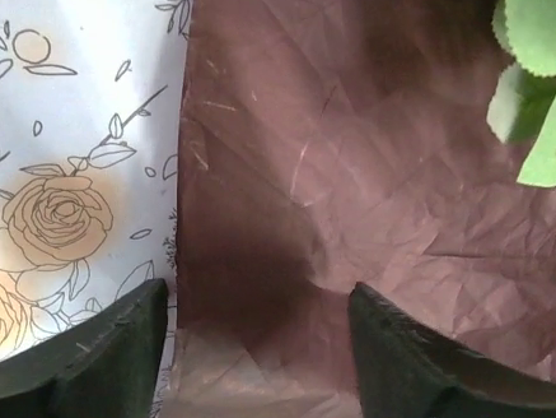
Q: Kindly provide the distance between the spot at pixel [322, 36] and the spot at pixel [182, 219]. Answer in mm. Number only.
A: 63
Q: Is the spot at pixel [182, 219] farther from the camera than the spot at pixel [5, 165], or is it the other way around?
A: spot at pixel [182, 219]
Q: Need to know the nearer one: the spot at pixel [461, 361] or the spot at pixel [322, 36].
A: spot at pixel [461, 361]
